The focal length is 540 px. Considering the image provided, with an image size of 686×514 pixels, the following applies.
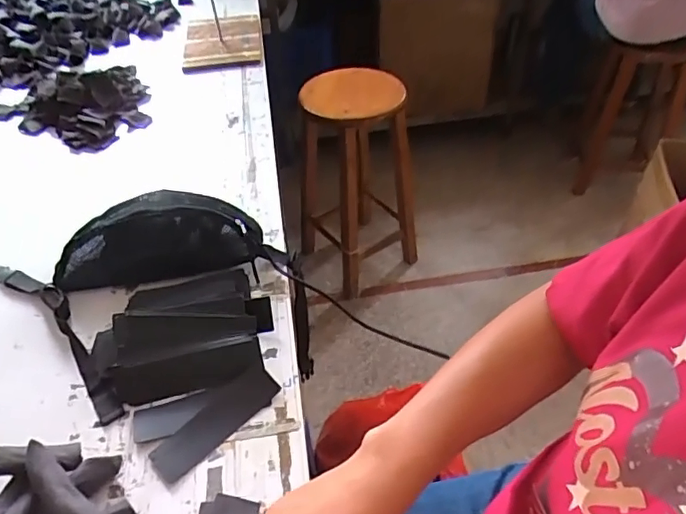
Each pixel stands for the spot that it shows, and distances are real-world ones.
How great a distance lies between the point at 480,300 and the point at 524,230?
1.040 ft

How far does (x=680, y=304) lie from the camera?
0.306 meters

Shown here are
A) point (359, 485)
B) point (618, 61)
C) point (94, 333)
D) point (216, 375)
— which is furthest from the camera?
point (618, 61)

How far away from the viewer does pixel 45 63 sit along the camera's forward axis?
1.251m

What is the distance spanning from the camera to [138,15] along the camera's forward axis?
1347mm

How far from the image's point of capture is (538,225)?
1.892 meters

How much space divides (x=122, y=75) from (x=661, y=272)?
1.145 m

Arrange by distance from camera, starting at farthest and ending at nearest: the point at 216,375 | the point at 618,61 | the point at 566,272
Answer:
1. the point at 618,61
2. the point at 216,375
3. the point at 566,272

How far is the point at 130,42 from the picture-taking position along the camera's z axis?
1299 millimetres

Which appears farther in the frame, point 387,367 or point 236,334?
point 387,367

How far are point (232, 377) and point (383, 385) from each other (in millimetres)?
933

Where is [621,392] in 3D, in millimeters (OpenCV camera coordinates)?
(165, 81, 319)

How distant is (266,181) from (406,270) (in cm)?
99.0

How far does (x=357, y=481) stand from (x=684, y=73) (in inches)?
76.76

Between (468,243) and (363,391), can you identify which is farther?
(468,243)

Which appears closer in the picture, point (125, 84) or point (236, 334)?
point (236, 334)

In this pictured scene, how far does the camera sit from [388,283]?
5.916ft

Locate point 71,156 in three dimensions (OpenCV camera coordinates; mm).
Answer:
(-512, -189, 1014)

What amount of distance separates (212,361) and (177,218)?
0.712 ft

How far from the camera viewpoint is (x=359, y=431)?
3.938 ft

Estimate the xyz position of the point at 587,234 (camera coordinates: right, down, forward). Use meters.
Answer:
(0.852, -0.079, 1.873)

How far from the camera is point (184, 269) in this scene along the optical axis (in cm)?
76.2

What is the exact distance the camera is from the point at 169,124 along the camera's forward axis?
3.592 ft
